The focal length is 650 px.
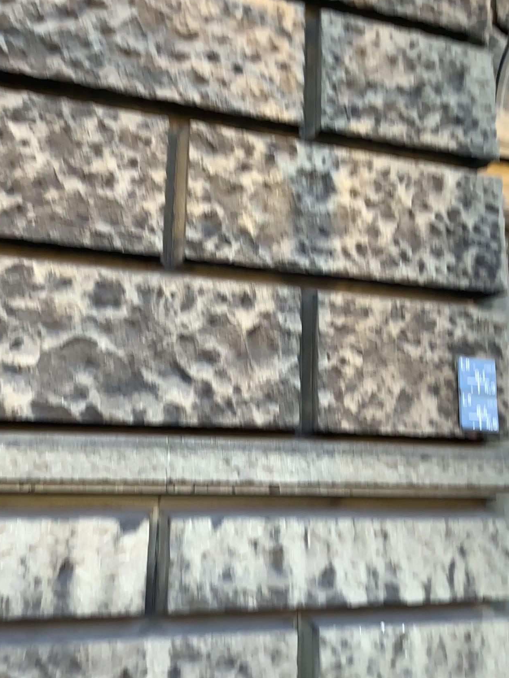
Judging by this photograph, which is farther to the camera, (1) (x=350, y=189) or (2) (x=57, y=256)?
(1) (x=350, y=189)

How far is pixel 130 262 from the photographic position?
1965 millimetres

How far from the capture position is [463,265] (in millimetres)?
2288

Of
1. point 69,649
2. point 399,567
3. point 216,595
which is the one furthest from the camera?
point 399,567

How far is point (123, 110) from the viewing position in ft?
6.59

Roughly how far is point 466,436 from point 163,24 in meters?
1.67

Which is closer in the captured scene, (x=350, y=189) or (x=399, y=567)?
(x=399, y=567)

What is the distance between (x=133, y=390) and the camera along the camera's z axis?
1856 millimetres

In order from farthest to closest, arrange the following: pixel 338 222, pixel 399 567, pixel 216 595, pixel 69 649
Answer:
pixel 338 222 → pixel 399 567 → pixel 216 595 → pixel 69 649

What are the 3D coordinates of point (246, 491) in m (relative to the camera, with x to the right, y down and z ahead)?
(-0.02, 0.44, 1.89)

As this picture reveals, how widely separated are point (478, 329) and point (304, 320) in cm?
65

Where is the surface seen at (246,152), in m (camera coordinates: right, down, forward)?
(-0.03, -0.61, 2.09)

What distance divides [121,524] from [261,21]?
5.59 feet

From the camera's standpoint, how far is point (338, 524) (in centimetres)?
196

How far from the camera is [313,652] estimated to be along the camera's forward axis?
1.91 metres

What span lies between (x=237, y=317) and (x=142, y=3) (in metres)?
1.07

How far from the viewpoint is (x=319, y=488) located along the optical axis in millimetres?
1950

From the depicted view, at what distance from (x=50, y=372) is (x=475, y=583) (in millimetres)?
1460

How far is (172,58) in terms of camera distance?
208 centimetres

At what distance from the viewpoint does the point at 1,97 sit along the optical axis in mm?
1883

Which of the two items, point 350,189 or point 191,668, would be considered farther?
point 350,189

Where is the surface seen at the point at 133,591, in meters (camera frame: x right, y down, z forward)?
(-0.33, 0.68, 1.76)

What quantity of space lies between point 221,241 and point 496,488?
121cm
